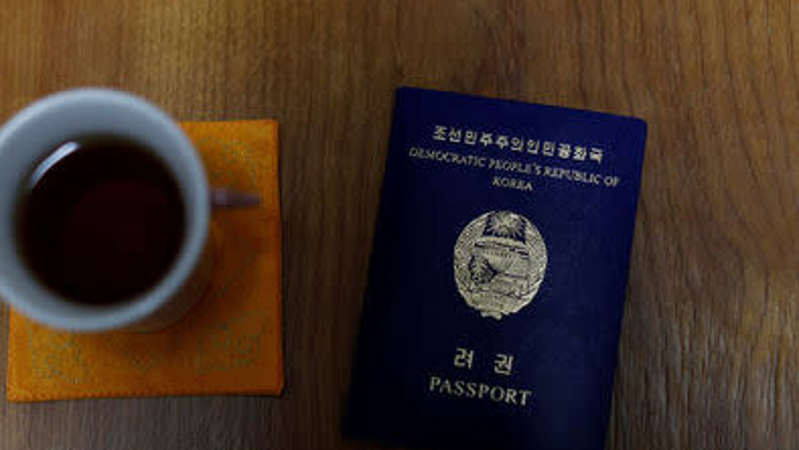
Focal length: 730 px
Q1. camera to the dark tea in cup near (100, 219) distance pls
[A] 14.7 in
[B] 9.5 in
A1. B

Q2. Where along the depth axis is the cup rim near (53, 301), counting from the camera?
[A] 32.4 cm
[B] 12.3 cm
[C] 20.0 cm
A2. C

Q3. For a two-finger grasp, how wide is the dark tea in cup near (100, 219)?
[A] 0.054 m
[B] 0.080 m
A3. A

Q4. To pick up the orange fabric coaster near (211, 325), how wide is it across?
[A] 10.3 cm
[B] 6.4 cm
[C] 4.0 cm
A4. A

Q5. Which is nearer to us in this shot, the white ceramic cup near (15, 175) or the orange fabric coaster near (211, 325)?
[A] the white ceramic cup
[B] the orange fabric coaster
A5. A

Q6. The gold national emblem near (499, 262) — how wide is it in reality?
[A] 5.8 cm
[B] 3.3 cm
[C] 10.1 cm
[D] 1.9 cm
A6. B

